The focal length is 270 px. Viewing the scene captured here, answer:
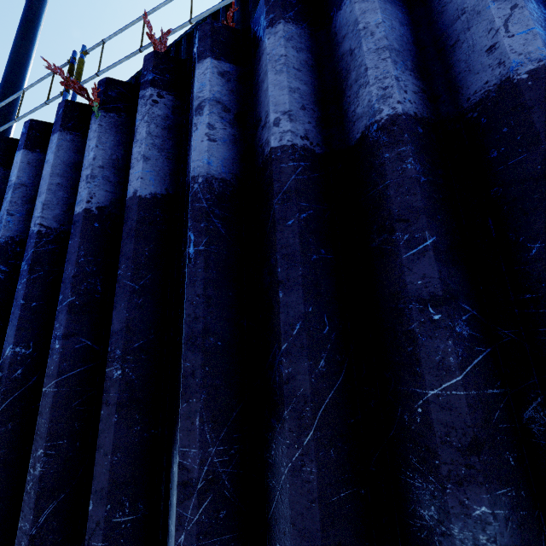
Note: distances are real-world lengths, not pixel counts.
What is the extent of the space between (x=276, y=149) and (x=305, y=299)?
0.78 metres

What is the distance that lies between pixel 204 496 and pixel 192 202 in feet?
4.48

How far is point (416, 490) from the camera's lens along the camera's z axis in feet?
2.96

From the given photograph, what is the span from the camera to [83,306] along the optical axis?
1.72 m

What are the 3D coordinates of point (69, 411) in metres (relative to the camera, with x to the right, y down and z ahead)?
(-1.16, 0.79, 1.56)

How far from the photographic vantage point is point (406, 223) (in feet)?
3.45

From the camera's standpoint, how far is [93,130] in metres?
2.09

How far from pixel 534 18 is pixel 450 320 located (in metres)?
1.26

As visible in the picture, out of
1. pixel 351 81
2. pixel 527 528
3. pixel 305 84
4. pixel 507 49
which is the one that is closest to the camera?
pixel 527 528

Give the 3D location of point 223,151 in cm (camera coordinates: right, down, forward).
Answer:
(-29, -72, 161)

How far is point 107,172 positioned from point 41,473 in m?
1.89

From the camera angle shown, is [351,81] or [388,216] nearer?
[388,216]

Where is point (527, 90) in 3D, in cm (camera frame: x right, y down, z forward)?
(94, -67, 101)

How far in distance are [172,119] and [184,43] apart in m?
3.31

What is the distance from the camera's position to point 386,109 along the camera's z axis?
47.4 inches

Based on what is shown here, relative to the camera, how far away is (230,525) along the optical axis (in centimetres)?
111

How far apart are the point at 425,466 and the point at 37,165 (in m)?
3.46

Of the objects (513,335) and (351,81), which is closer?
(513,335)

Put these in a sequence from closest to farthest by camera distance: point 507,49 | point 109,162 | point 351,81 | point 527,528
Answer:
1. point 527,528
2. point 507,49
3. point 351,81
4. point 109,162

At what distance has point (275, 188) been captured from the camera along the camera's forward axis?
1324mm

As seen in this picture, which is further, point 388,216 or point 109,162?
point 109,162

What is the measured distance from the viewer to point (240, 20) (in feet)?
11.6

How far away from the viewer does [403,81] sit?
1.25 m
